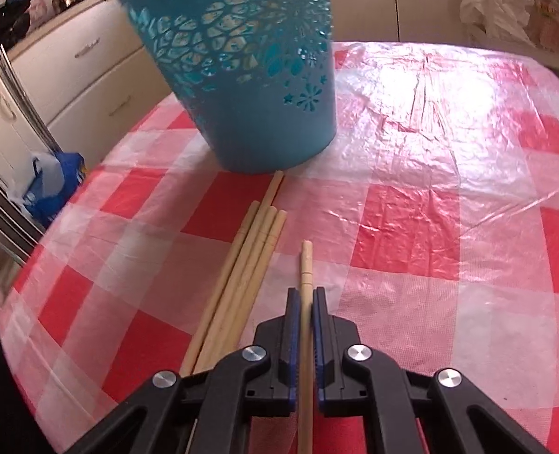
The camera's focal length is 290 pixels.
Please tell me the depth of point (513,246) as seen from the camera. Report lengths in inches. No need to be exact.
Roughly 4 inches
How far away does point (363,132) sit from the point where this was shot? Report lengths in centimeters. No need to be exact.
Roughly 20 centimeters
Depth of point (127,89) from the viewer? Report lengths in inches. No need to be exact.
Roughly 44 inches
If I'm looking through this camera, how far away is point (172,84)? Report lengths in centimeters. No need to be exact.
Roughly 15 centimeters
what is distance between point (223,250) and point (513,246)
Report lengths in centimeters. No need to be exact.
Roughly 16 centimeters
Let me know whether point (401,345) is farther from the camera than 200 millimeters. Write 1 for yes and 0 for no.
0
